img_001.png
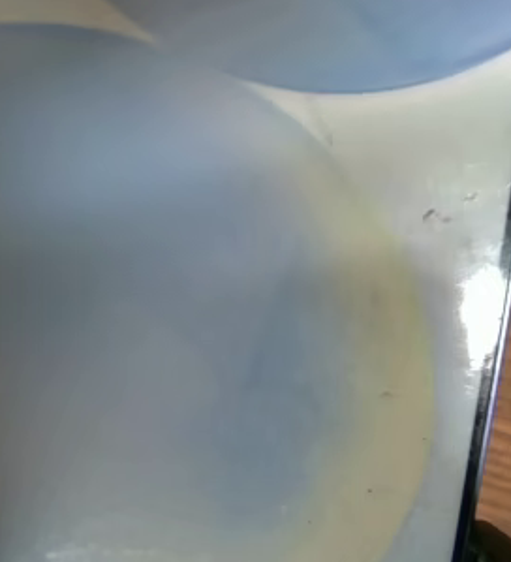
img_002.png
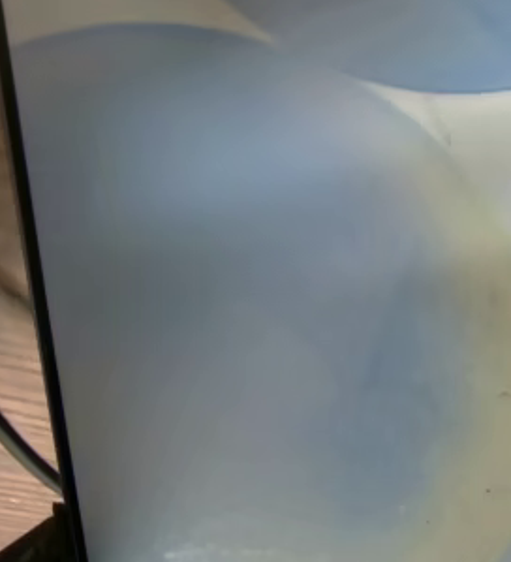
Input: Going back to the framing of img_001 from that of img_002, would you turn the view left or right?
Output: right
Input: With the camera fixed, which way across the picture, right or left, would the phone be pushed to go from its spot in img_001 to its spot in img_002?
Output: right
